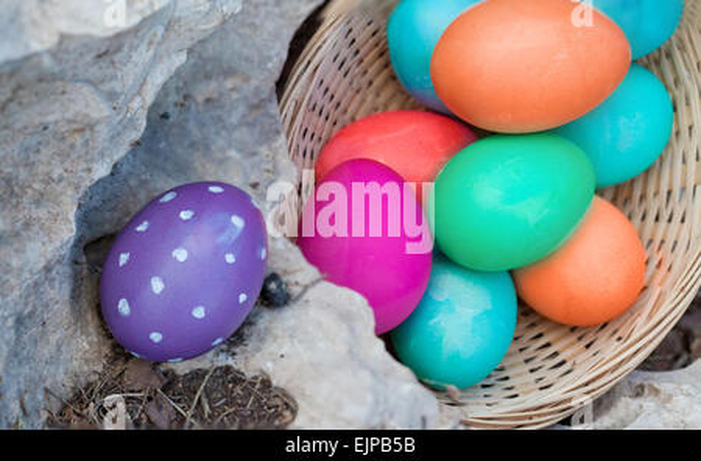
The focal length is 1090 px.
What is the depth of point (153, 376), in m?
0.31
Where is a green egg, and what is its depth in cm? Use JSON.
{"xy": [510, 200], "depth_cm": 33.7}
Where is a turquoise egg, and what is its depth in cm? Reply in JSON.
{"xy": [458, 326], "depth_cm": 34.6}
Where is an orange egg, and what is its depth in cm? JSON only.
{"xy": [399, 144], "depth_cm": 36.3}
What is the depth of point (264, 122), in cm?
34.2
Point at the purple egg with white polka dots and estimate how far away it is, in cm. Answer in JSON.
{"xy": [184, 271], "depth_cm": 29.3}
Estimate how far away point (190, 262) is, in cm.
29.3
